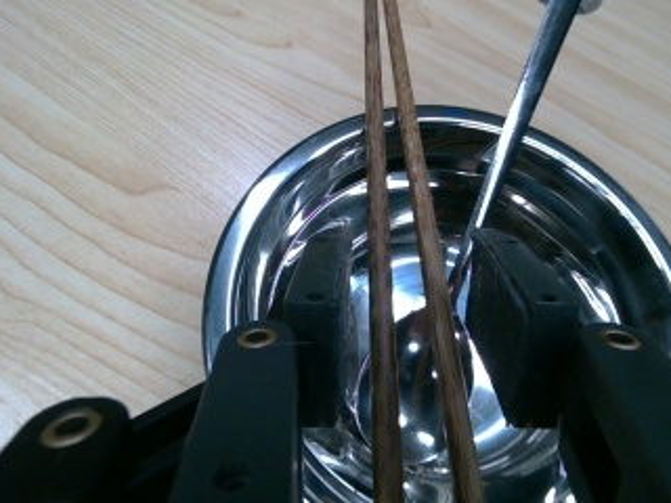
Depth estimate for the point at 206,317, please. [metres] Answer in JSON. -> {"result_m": 0.112}
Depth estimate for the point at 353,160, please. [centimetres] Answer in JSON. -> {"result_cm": 14.2}
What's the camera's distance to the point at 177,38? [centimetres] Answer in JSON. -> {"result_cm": 22.8}
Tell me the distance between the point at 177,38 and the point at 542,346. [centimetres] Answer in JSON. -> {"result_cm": 22.7}
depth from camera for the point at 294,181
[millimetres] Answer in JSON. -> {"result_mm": 136}
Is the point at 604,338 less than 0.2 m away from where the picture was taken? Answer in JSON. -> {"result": true}
